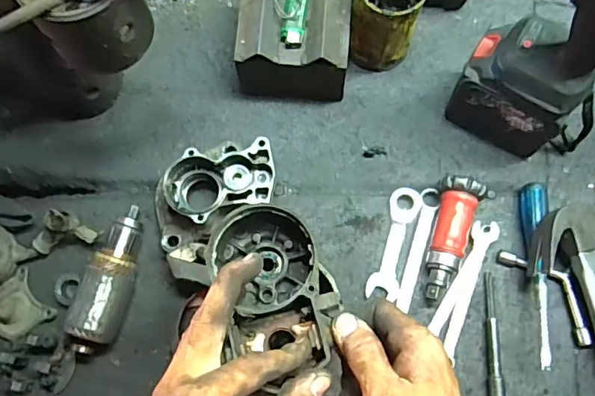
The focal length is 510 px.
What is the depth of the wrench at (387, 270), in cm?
56.5
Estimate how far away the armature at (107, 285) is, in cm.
55.2
